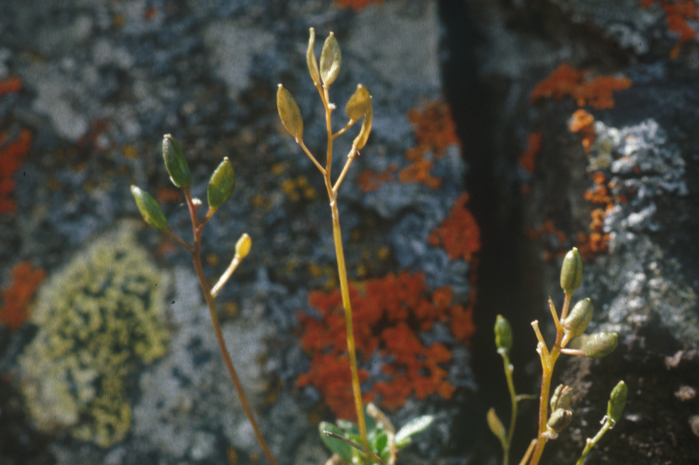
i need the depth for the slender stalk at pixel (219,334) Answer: ~0.079 m
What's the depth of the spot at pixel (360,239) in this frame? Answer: ~0.107 m
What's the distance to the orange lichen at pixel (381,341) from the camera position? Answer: ~0.103 m
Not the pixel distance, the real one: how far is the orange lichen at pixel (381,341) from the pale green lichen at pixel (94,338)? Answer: ~0.043 m
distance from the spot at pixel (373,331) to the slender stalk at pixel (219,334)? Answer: ~0.030 m
